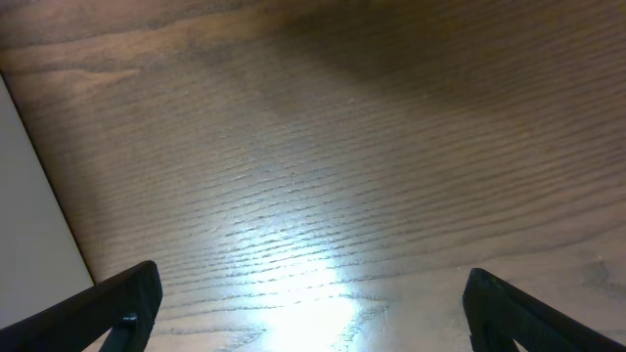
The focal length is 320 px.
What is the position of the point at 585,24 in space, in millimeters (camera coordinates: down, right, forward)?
(-80, 147, 168)

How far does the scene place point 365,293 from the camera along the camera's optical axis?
0.206 metres

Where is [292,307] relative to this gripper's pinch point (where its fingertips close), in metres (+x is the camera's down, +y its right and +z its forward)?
(0.054, -0.011, 0.116)

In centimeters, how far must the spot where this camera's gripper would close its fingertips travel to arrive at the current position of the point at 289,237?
10.7

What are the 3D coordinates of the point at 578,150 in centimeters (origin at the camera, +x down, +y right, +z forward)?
(-1.4, 15.5, 18.1)

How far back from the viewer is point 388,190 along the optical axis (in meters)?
0.192

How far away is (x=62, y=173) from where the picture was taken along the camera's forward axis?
200mm

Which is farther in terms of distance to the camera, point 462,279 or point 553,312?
point 462,279

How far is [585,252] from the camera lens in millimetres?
193

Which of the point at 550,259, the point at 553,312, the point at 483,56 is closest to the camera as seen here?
the point at 553,312

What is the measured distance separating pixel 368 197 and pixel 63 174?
7.62 inches

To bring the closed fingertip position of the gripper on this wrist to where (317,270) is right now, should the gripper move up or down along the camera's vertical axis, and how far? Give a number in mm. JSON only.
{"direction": "down", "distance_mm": 27}

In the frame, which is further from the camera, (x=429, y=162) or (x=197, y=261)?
(x=197, y=261)

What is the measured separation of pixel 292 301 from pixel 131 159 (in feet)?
0.450

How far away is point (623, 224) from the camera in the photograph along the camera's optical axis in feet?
0.619

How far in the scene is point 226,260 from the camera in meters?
0.207

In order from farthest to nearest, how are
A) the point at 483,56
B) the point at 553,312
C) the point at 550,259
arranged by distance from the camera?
the point at 550,259, the point at 483,56, the point at 553,312

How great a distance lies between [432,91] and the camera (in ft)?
0.588

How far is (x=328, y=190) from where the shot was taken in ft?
0.636

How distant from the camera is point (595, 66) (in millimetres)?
172

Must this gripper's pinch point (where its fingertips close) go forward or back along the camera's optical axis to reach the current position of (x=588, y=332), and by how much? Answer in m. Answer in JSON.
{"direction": "back", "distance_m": 0.035}

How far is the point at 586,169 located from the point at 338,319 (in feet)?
0.576

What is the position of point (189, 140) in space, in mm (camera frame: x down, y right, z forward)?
(-21, -73, 192)

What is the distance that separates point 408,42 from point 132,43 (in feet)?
0.515

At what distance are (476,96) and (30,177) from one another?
264mm

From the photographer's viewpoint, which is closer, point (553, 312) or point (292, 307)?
point (553, 312)

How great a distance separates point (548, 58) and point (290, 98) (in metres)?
0.144
